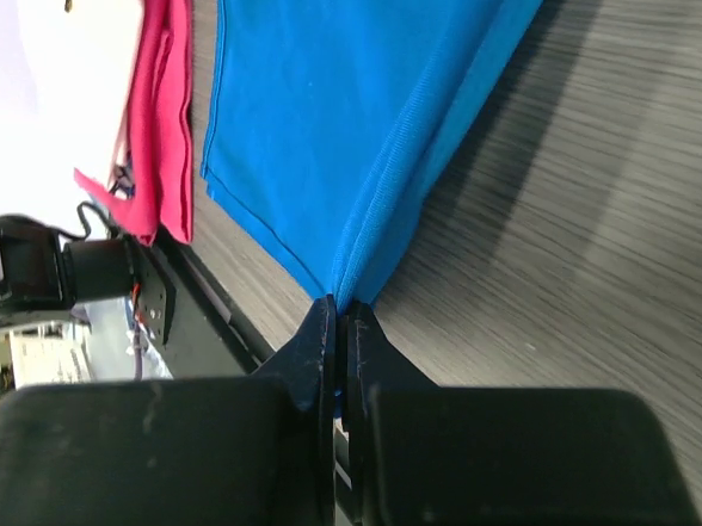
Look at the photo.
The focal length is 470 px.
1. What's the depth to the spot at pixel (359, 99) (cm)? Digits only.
19.6
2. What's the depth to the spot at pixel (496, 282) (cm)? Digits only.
15.9
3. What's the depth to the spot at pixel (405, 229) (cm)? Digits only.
15.7
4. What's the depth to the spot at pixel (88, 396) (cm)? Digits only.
3.4
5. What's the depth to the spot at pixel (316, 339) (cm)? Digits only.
10.7
